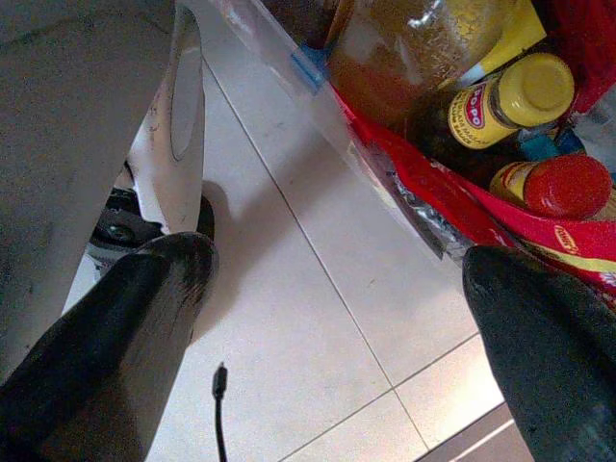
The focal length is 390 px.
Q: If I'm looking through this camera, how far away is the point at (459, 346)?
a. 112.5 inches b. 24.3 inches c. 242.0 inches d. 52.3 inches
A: b.
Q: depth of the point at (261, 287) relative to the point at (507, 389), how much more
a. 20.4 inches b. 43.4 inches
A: a.
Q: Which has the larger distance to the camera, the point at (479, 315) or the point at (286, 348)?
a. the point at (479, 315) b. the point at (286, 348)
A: b.
